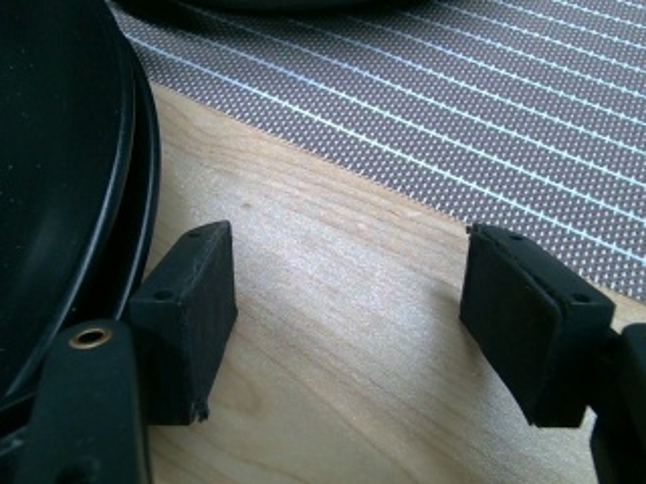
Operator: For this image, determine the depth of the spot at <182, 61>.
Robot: Around 149 mm.
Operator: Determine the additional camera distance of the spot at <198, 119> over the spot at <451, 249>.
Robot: Around 20 mm.
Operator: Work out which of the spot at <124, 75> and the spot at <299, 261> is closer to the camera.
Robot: The spot at <124, 75>.
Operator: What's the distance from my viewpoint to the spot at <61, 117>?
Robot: Around 100 mm.
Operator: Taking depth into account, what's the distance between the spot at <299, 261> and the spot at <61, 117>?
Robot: Around 66 mm.
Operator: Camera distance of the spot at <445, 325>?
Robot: Around 106 mm.
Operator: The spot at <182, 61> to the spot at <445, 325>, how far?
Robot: Around 121 mm.
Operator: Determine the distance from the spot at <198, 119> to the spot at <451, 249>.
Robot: Around 86 mm.
